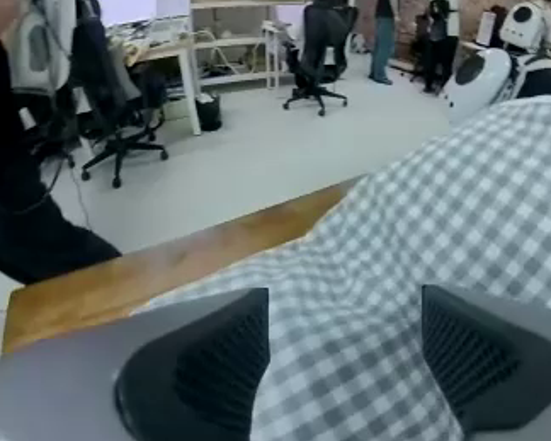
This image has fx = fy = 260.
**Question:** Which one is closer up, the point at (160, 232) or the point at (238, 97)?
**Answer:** The point at (160, 232)

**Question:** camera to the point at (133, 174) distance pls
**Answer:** 5.0 ft

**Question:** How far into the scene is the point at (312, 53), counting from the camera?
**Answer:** 5.6 ft

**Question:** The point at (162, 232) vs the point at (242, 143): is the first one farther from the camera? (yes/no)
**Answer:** No

